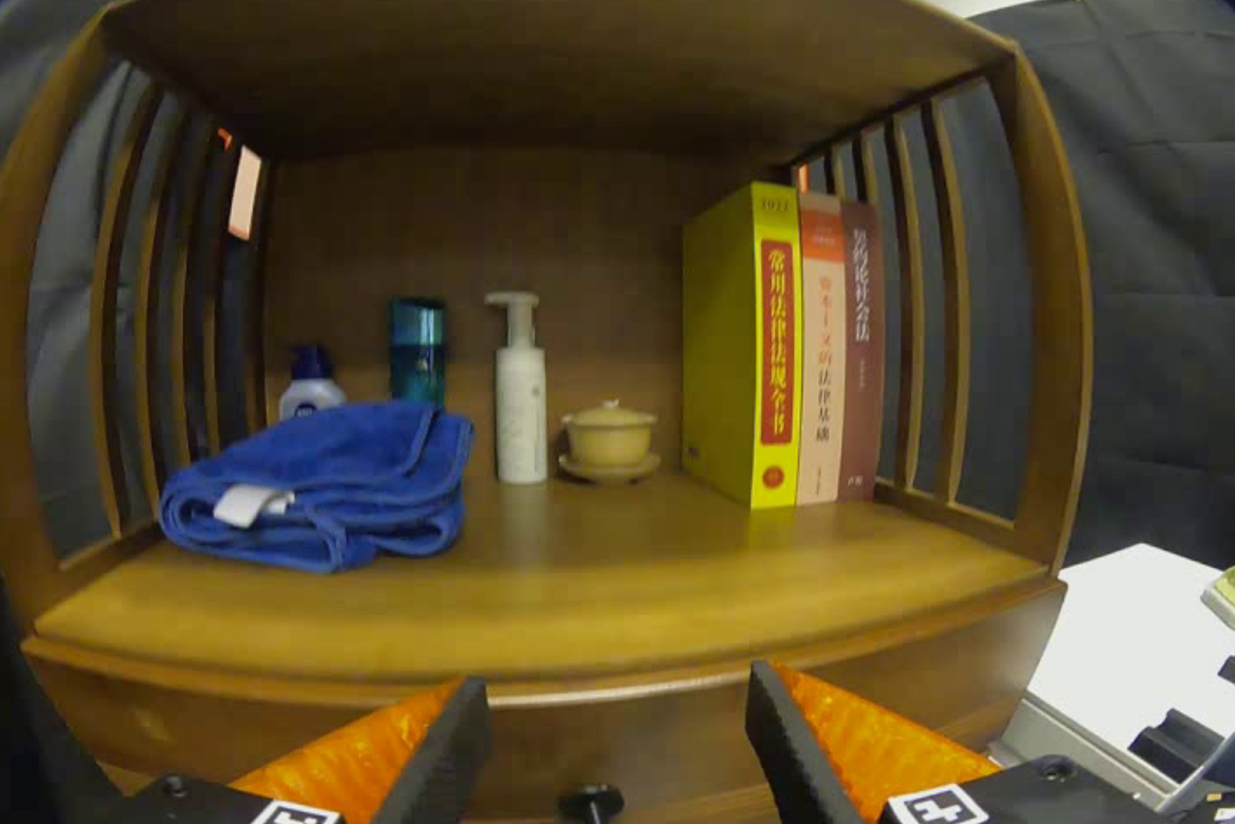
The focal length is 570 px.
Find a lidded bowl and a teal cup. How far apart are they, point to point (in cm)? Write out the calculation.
Lidded bowl: at (610, 438), depth ≈ 52.4 cm
Teal cup: at (417, 347), depth ≈ 50.2 cm
Offset in the image plane ≈ 20.4 cm
Depth offset = 52.4 - 50.2 = 2.2 cm
Straight-line distance = √(offset in the image plane² + depth offset²) = √(20.4² + 2.2²) = 20.5 cm
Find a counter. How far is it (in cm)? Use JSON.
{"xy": [525, 591], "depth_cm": 28.9}
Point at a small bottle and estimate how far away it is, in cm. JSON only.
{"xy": [312, 382], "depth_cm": 48.1}
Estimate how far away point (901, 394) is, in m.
0.436
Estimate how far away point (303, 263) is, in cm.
50.2
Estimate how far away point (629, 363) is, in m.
0.593
